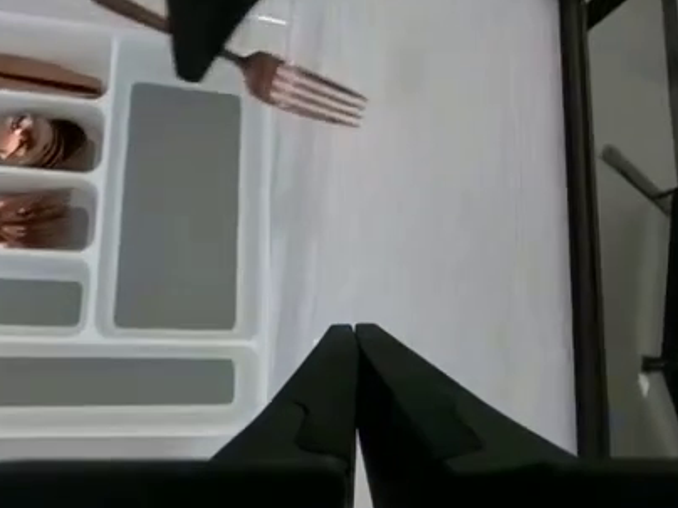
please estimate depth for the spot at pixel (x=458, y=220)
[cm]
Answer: 52.9 cm
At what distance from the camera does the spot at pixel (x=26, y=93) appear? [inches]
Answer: 15.0 in
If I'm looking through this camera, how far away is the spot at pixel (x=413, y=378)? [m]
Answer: 0.081 m
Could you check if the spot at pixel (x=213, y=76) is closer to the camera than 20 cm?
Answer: nope
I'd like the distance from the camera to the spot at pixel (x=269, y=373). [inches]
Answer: 17.3 in
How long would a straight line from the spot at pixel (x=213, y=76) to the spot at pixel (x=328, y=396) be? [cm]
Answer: 44.2 cm
